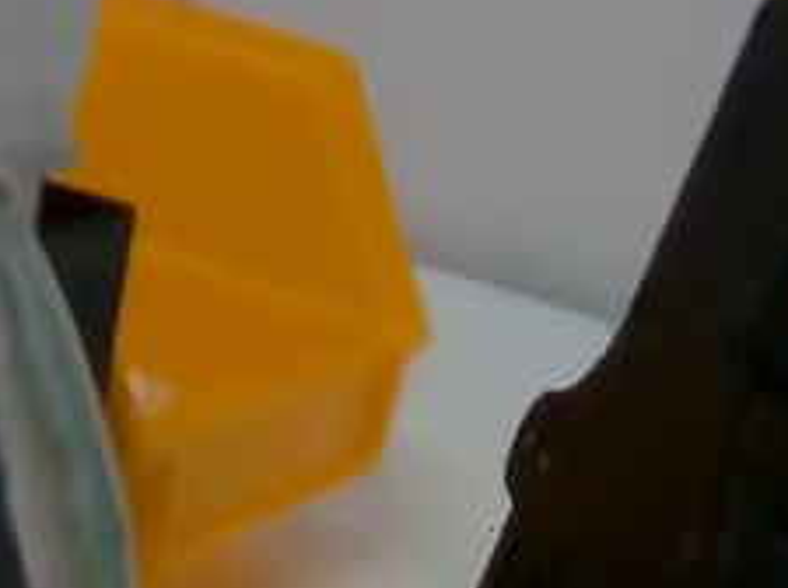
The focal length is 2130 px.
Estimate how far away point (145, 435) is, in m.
0.399
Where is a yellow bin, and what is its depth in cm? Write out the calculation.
Location: (271, 327)
Edge pixels: (199, 7), (293, 505)
Apparent size = √((293 - 199)² + (505 - 7)²) = 507 px
Real size ≈ 12.5 cm
Depth = focal length × real size / apparent size = 2130 × 12.5 / 507 = 52.5 cm
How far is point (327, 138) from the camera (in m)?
0.512
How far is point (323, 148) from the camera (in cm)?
51.2
